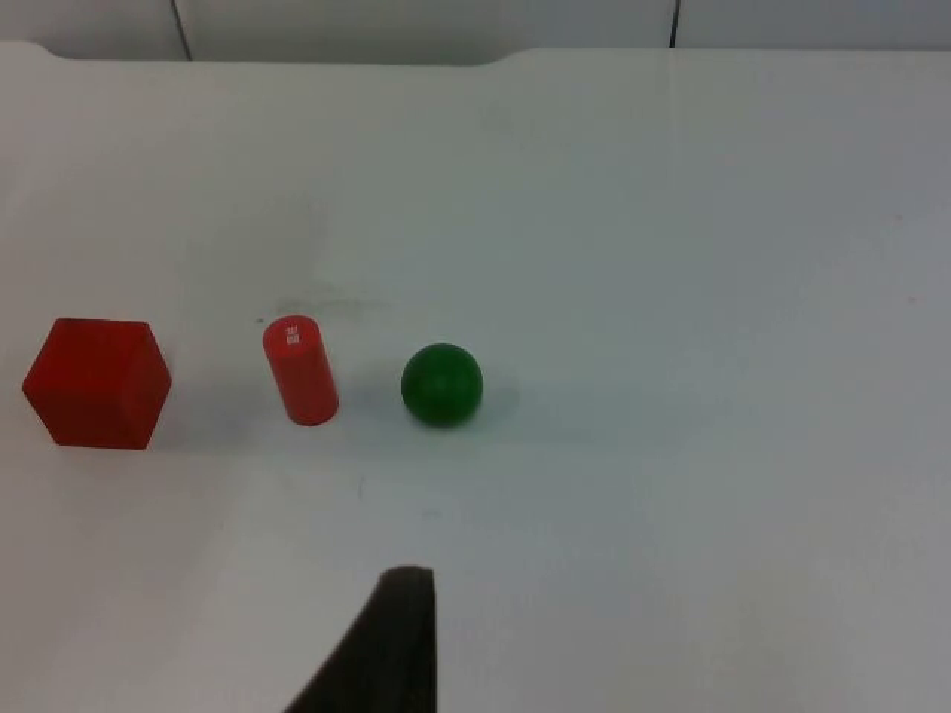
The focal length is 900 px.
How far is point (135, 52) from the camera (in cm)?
75.9
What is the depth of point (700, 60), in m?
0.707
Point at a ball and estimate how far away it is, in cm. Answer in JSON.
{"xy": [440, 383], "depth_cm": 45.9}
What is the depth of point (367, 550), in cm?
43.6
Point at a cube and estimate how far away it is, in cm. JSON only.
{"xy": [98, 381], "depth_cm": 44.9}
